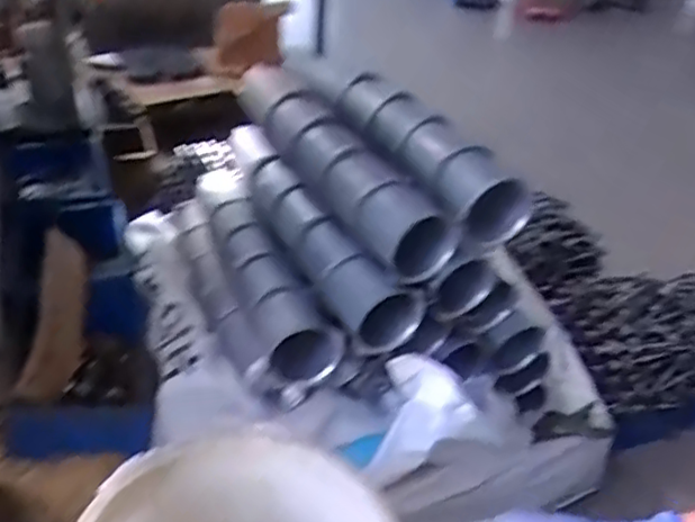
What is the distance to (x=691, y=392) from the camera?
6.471 feet

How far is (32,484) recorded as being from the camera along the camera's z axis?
1.48 metres

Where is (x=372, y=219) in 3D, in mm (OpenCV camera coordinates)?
(43, -70, 1215)

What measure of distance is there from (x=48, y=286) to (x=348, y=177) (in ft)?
2.56

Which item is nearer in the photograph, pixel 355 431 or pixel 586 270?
pixel 355 431

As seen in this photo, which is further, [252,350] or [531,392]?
[531,392]

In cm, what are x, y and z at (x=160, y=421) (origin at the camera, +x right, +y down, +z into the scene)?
(-39.5, 33.8, 150.8)

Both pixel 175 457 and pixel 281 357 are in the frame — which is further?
pixel 281 357

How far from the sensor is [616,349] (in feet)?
6.24

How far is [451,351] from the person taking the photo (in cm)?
144.6

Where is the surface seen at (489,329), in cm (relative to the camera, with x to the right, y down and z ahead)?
(28.0, 13.4, 140.8)

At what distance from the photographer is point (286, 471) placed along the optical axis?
1048mm

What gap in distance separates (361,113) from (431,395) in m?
0.61

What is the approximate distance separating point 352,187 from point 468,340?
0.39 meters

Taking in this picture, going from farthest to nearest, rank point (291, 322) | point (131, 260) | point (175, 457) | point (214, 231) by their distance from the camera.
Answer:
point (131, 260)
point (214, 231)
point (291, 322)
point (175, 457)

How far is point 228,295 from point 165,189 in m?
1.03

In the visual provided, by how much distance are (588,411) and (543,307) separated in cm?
39.2

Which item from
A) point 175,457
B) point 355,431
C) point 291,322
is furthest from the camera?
point 355,431

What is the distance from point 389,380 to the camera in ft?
4.53

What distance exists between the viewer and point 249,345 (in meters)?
1.33

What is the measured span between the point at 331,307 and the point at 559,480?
763mm

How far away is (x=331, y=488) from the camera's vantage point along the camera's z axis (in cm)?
101.1

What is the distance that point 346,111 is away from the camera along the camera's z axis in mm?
1509
